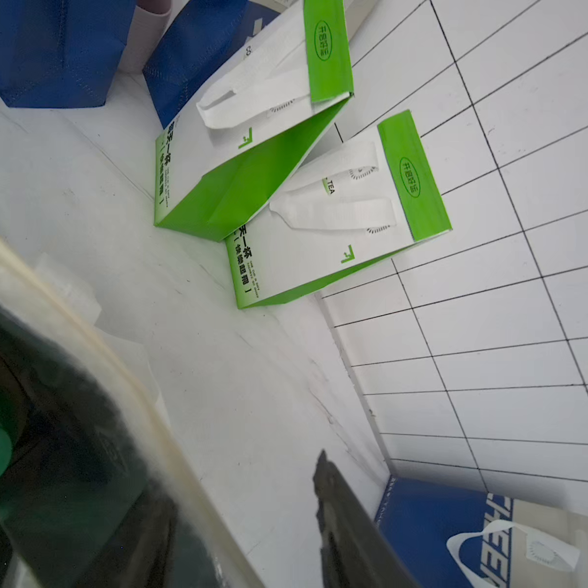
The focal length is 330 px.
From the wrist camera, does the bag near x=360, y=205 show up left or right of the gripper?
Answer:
Going by the photo, right.
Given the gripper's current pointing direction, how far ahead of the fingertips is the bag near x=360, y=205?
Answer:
Something like 26.8 cm.
